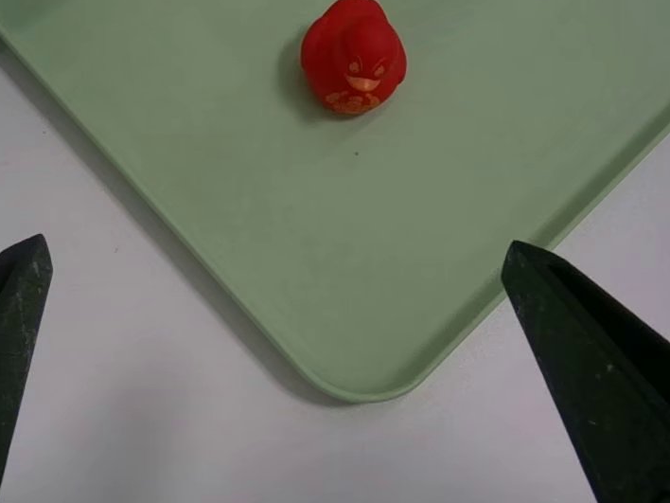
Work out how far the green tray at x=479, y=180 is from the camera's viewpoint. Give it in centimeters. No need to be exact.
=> 29 cm
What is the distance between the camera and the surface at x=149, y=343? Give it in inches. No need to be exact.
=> 9 in
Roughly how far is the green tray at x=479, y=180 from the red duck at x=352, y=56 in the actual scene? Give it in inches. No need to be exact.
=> 3 in
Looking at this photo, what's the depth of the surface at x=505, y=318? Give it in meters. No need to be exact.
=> 0.27 m
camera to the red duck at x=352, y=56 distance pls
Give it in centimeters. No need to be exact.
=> 25 cm
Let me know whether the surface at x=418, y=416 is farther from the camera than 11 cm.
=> Yes
